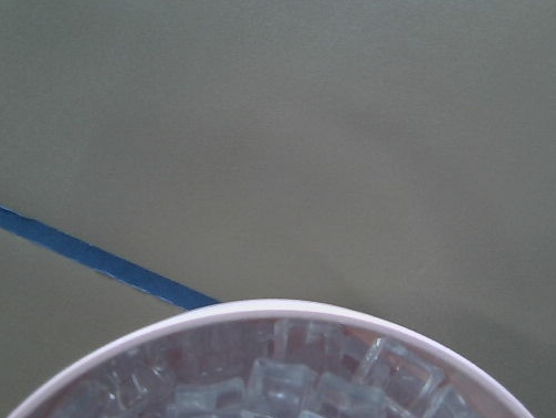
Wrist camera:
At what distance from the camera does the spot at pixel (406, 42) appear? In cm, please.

Approximately 23.5 centimetres.

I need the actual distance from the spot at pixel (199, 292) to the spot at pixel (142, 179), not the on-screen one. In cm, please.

It's about 5.9 centimetres.

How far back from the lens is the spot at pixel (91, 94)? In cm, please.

Roughly 23.2 centimetres.

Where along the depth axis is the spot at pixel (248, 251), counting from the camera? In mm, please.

239 millimetres.

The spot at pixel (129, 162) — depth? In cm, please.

23.5 centimetres, roughly.

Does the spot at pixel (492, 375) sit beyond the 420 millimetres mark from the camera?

no

